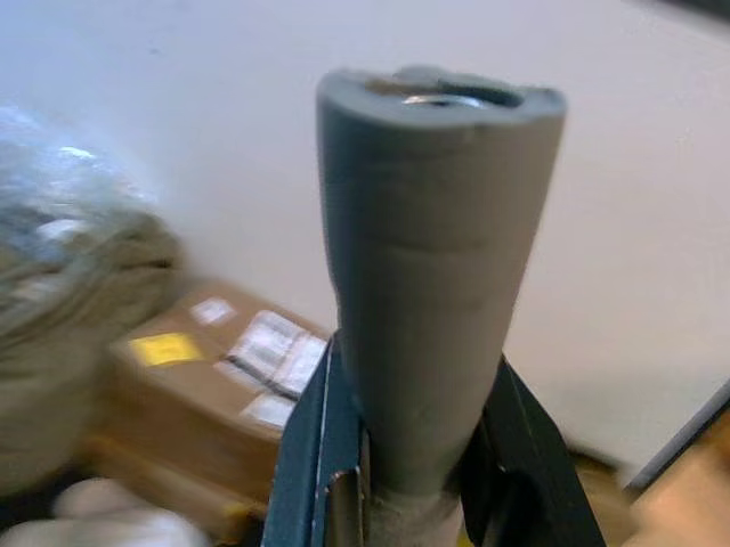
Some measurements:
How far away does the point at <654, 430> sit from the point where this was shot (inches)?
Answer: 34.0 in
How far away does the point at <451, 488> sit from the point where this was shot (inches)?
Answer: 3.2 in
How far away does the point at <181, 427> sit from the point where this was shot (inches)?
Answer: 31.2 in
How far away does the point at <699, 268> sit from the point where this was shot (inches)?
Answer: 29.9 in
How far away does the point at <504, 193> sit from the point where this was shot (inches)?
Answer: 2.4 in
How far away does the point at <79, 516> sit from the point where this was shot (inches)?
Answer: 32.3 in
